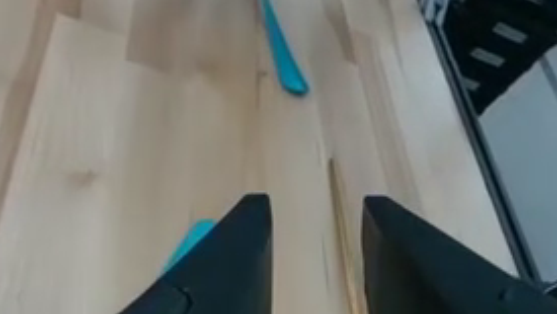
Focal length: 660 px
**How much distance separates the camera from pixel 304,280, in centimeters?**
Roughly 34.1 cm.

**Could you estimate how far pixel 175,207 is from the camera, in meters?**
Roughly 0.327 m from the viewpoint.

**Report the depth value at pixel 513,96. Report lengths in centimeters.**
The camera is 266.6 cm from pixel 513,96.

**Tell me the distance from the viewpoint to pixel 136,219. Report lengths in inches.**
12.3 in, roughly.

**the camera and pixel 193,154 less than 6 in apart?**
No

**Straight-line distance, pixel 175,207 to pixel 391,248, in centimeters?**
I get 25.0 cm.

